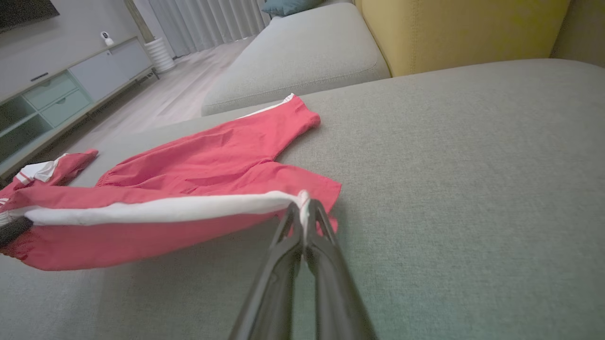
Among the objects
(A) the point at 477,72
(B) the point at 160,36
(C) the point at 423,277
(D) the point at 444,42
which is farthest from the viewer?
(B) the point at 160,36

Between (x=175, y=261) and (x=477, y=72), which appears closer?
(x=175, y=261)

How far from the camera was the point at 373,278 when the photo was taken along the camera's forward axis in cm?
17.9

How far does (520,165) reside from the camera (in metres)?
0.207

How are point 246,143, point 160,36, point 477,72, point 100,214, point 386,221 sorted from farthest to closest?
point 160,36, point 477,72, point 246,143, point 386,221, point 100,214

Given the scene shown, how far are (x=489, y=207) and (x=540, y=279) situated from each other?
62 millimetres

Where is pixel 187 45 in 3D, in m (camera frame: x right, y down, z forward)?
(-1.799, -2.256, 3.572)

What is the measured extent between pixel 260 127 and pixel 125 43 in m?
3.129

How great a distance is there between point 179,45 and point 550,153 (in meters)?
4.595

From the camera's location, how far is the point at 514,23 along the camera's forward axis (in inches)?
16.39

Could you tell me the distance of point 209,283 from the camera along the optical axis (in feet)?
0.695

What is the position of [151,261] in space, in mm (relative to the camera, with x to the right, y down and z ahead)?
(-162, 78, 246)

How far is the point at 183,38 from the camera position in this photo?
3.505m

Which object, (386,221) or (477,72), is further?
(477,72)

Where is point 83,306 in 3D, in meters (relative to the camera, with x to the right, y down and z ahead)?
(-0.233, 0.126, 0.236)

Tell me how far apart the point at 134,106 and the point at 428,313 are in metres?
2.813

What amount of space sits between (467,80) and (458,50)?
19.0 centimetres

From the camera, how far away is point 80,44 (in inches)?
88.96

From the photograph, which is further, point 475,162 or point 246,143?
point 246,143

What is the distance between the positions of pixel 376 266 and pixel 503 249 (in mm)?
93

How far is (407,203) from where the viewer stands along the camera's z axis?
211 millimetres

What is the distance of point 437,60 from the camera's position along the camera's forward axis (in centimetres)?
48.6

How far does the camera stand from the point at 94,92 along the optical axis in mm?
2063
